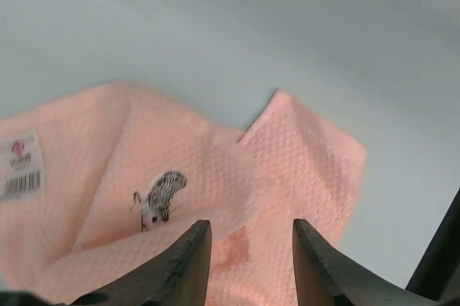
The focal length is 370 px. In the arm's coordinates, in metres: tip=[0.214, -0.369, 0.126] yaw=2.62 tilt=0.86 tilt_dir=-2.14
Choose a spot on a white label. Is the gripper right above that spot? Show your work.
White label: pixel (18, 163)
Where the gripper would land: (241, 203)
Gap right in the image ≈ -0.151 m
Gap up in the image ≈ 0.030 m
Image right, in the arm's axes = (cos(yaw), sin(yaw)) = (cos(2.62), sin(2.62)) = (-0.867, 0.498)
Image up, in the arm's axes = (-sin(yaw), cos(yaw)) = (-0.498, -0.867)
Move = gap right · image right + gap up · image up = -0.151 · (-0.867, 0.498) + 0.030 · (-0.498, -0.867) = (0.116, -0.101) m
Goal = tip + move = (0.214, -0.369) + (0.116, -0.101) = (0.330, -0.470) m
Length of the move = √(0.116² + (-0.101)²) = 0.154 m
Lined up (within 0.02 m)? 0.154 ≥ 0.02, so no
